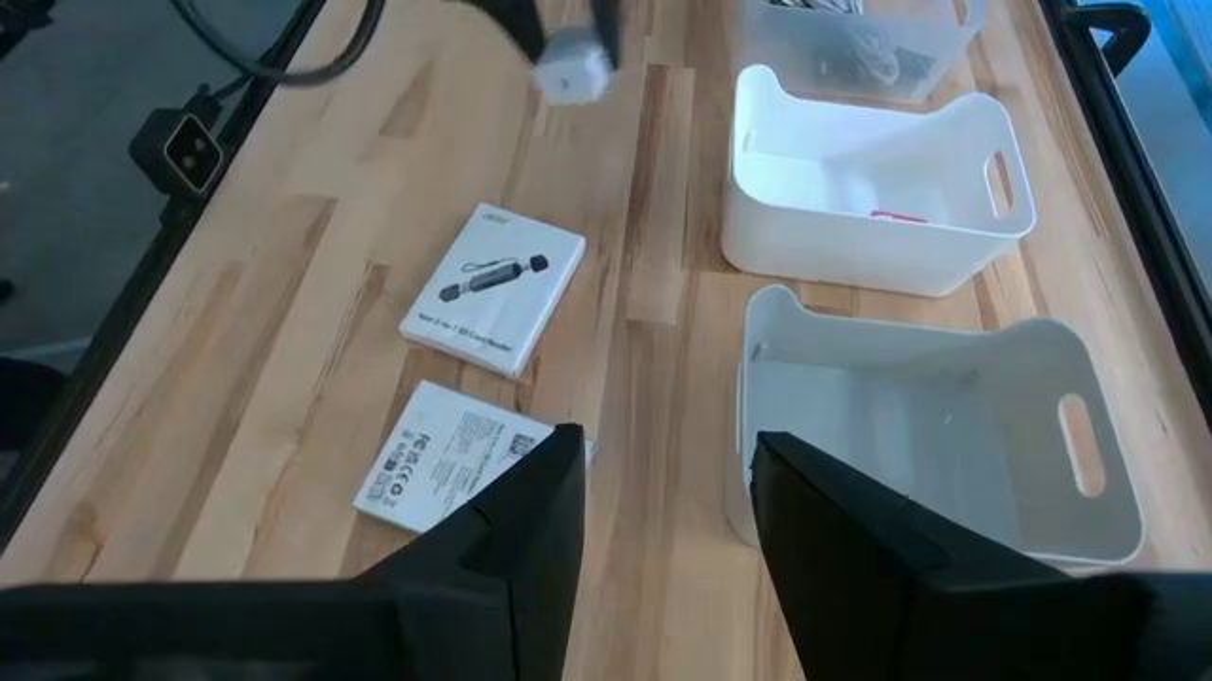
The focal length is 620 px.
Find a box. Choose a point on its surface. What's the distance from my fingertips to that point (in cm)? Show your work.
Where the fingertips would meet: pixel (677, 445), depth: about 10.9 cm
Box: pixel (478, 314), depth: about 40.2 cm
Forward = object depth - fingertip depth = 40.2 - 10.9 = 29.3 cm
Right of the fingertips: about -10.2 cm
Down from the fingertips: about -3.6 cm
Straight-line distance = sqrt(forward^2 + right^2 + down^2) = sqrt(29.3^2 + (-10.2)^2 + (-3.6)^2) = 31.2 cm
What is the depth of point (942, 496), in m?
0.371
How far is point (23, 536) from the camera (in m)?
0.333
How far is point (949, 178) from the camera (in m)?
0.474
